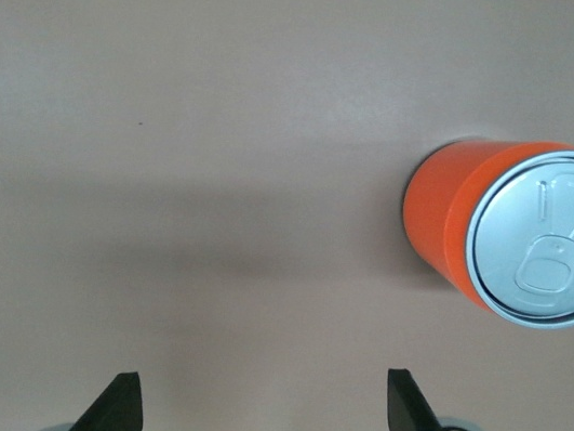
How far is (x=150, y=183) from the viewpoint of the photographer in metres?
0.579

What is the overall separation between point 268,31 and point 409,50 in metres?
0.182

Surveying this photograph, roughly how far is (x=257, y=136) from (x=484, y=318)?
1.369 feet

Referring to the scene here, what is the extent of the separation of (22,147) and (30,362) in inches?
12.74

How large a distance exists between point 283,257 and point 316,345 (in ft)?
0.475

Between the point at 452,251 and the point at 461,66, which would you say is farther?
the point at 461,66

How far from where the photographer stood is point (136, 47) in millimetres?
547

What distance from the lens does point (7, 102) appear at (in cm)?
56.5

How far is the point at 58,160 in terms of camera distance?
0.577m

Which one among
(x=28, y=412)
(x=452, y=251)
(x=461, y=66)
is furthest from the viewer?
(x=28, y=412)

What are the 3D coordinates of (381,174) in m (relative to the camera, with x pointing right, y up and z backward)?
(0.127, 0.055, -0.568)

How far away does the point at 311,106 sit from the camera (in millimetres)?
554

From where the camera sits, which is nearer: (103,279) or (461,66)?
(461,66)

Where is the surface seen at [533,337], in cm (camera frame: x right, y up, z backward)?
(36.4, -18.0, -60.3)

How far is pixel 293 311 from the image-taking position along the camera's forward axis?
1.990ft

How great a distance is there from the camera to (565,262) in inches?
14.74

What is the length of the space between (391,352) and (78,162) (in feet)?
1.713

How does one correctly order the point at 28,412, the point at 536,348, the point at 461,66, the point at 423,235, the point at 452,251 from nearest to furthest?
the point at 452,251 < the point at 423,235 < the point at 461,66 < the point at 536,348 < the point at 28,412

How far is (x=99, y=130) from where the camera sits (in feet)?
1.863

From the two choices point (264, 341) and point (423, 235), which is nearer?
point (423, 235)

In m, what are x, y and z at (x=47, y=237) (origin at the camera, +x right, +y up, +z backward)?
(-0.343, -0.032, -0.597)

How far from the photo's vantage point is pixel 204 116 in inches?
22.06

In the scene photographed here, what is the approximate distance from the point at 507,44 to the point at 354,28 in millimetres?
198
